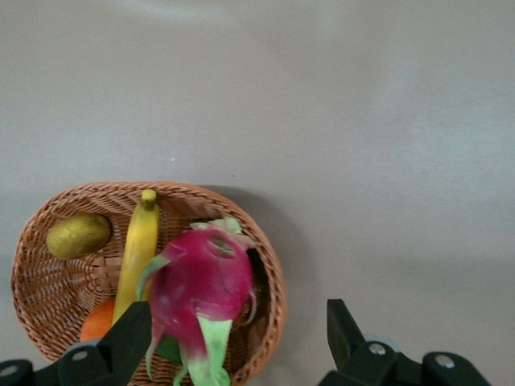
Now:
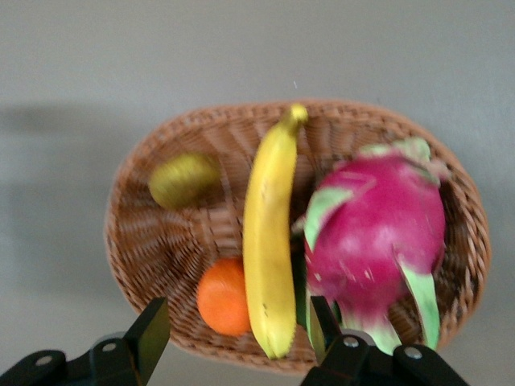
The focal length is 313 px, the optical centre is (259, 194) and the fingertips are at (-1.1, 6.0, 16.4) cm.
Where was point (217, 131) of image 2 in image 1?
[103, 199]
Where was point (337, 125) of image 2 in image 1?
[188, 201]
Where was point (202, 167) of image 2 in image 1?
[89, 228]
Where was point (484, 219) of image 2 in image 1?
[281, 278]
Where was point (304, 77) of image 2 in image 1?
[180, 156]
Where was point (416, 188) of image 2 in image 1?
[216, 258]
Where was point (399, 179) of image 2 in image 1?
[202, 251]
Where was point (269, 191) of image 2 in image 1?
[135, 250]
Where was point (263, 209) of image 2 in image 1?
[130, 263]
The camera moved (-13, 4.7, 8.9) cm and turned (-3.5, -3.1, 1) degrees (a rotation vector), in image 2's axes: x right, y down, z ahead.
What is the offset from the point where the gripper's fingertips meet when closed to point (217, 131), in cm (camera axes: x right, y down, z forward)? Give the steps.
Same point in image 1: (103, 199)
Lens distortion: small
Without the rotation = (103, 199) rotated by (3.5, 3.1, -1) degrees = (123, 182)
Shift in x = 123 - 217 = -94 px
Pixels from centre = 123 - 259 = -136 px
Depth = (focal length * move right - pixels from centre * move ahead) / shift = (313 * (-13) - (-136) * 8.9) / (-94) = (-4069 - (-1210.4)) / (-94) = -2858.6 / (-94) = 30.4 cm
Right of the camera = (x - centre x) * depth / focal length = (217 - 259) * 30.4 / 313 = -4.1 cm
Down from the camera = (y - centre y) * depth / focal length = (131 - 194) * 30.4 / 313 = -6.1 cm
Offset = (right, down, depth) - fingertips = (-4.1, -6.1, 30.4) - (-1.1, 6.0, 16.4) = (-3.0, -12.1, 14.0) cm
Would closing now pinch that exact spot? no
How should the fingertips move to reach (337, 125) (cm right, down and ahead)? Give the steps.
Same point in image 1: (188, 201)
Lens distortion: small
Without the rotation = (188, 201) rotated by (3.5, 3.1, -1) degrees = (206, 183)
Shift in x = 206 - 337 = -131 px
Pixels from centre = 206 - 259 = -53 px
Depth = (focal length * move right - pixels from centre * move ahead) / shift = (313 * (-13) - (-53) * 8.9) / (-131) = (-4069 - (-471.7)) / (-131) = -3597.3 / (-131) = 27.5 cm
Right of the camera = (x - centre x) * depth / focal length = (337 - 259) * 27.5 / 313 = 6.9 cm
Down from the camera = (y - centre y) * depth / focal length = (125 - 194) * 27.5 / 313 = -6.1 cm
Offset = (right, down, depth) - fingertips = (6.9, -6.1, 27.5) - (-1.1, 6.0, 16.4) = (8.0, -12.1, 11.1) cm
Would closing now pinch that exact spot? no
